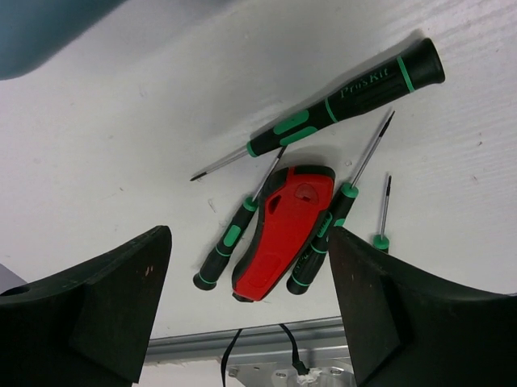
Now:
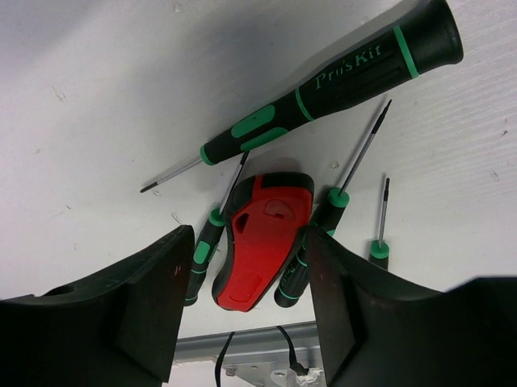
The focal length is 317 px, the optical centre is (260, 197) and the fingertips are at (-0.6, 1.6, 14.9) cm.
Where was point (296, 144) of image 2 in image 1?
[321, 143]
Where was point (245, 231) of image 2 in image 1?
[275, 213]
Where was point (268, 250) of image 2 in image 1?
[291, 232]
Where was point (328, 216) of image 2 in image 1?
[340, 205]
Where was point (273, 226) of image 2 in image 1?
[300, 208]
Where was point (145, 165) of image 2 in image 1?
[199, 155]
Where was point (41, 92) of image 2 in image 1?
[129, 89]
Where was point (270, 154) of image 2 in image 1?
[300, 150]
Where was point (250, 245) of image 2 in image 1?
[277, 226]
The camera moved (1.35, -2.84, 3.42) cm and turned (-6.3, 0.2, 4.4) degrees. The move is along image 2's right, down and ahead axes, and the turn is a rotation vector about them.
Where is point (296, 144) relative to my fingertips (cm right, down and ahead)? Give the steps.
In image 1: (321, 143)
Lens distortion: small
Corrected for the turn = (321, 143) rotated by (6.3, -0.2, -4.4) degrees = (316, 102)
Shift in y = 102 - 144 = -42 px
Pixels from centre = 102 - 197 = -95 px
Depth = (focal length * move down - pixels from centre * move ahead) / shift = (317 * (-2.84) - (-95) * 3.42) / (-42) = (-900.28 - (-324.9)) / (-42) = -575.38 / (-42) = 13.7 cm
Right of the camera = (x - centre x) * depth / focal length = (296 - 260) * 13.7 / 317 = 1.6 cm
Down from the camera = (y - centre y) * depth / focal length = (144 - 197) * 13.7 / 317 = -2.3 cm
From the fingertips = (right, down, depth) - fingertips = (1.6, -2.3, 13.7) - (-0.6, 1.6, 14.9) = (2.2, -3.9, -1.2) cm
Between the fingers? no
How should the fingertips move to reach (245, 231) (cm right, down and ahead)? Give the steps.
In image 1: (275, 213)
Lens distortion: small
Corrected for the turn = (275, 213) rotated by (6.3, -0.2, -4.4) degrees = (274, 177)
Shift in y = 177 - 231 = -54 px
Pixels from centre = 177 - 197 = -20 px
Depth = (focal length * move down - pixels from centre * move ahead) / shift = (317 * (-2.84) - (-20) * 3.42) / (-54) = (-900.28 - (-68.4)) / (-54) = -831.88 / (-54) = 15.4 cm
Right of the camera = (x - centre x) * depth / focal length = (245 - 260) * 15.4 / 317 = -0.7 cm
Down from the camera = (y - centre y) * depth / focal length = (231 - 197) * 15.4 / 317 = 1.7 cm
From the fingertips = (right, down, depth) - fingertips = (-0.7, 1.7, 15.4) - (-0.6, 1.6, 14.9) = (-0.1, 0.1, 0.5) cm
Between the fingers? yes
